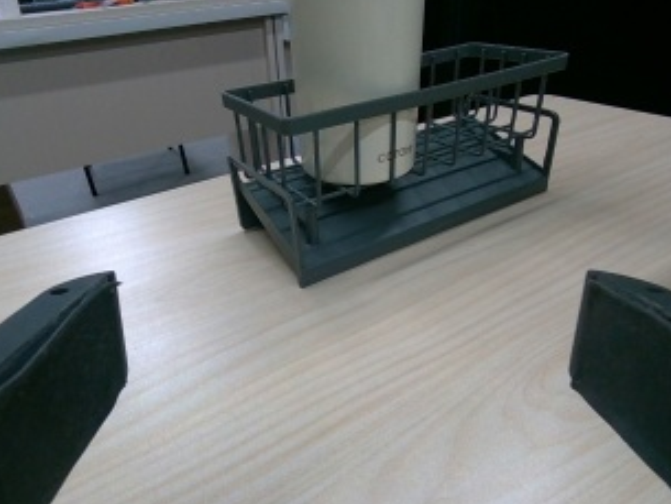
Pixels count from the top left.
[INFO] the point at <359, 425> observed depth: 0.203 meters
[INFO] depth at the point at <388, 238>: 0.314 meters
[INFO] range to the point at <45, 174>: 1.388 meters
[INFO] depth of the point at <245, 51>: 1.515 meters
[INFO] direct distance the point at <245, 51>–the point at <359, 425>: 1.526 meters
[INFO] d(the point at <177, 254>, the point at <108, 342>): 0.255 meters
